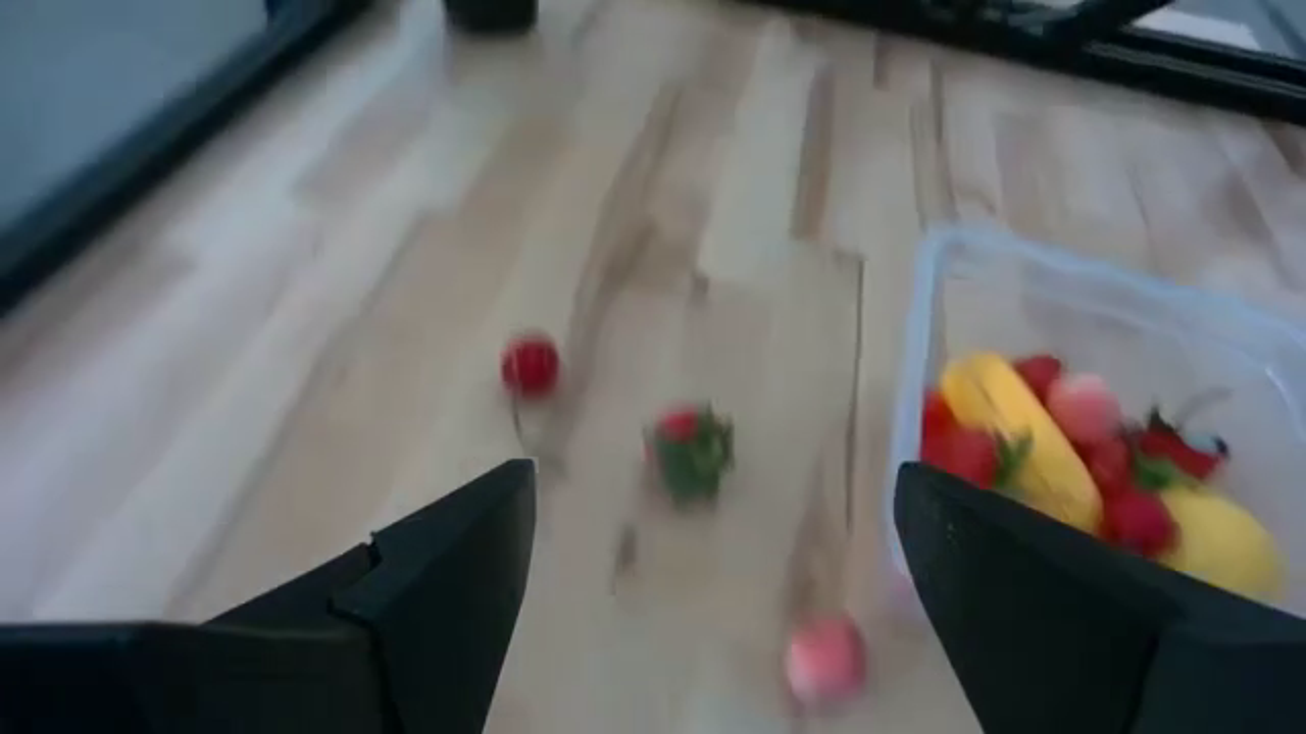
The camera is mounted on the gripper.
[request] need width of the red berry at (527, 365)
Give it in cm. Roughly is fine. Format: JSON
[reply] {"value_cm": 2}
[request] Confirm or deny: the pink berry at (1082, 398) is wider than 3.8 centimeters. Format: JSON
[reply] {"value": false}
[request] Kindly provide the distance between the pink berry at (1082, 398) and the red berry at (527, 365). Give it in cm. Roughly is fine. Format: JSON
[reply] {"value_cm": 22}
